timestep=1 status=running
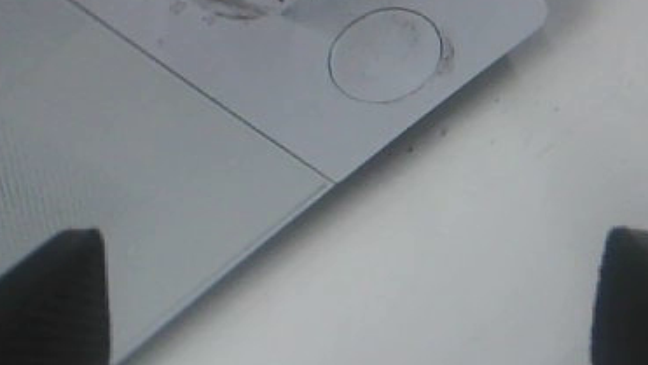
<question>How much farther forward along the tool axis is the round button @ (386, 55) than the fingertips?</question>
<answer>Around 14.6 centimeters.</answer>
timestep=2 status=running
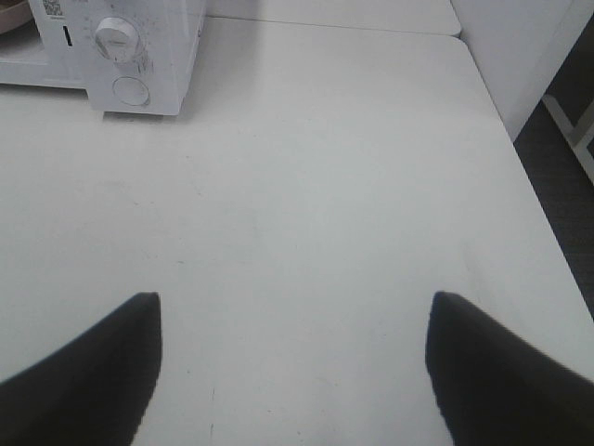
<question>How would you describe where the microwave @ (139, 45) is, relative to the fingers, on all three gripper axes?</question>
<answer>Left: 14.0 centimeters, up: 5.5 centimeters, forward: 36.8 centimeters.</answer>
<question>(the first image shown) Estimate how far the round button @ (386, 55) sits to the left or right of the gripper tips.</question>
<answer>Right: 1.4 centimeters.</answer>
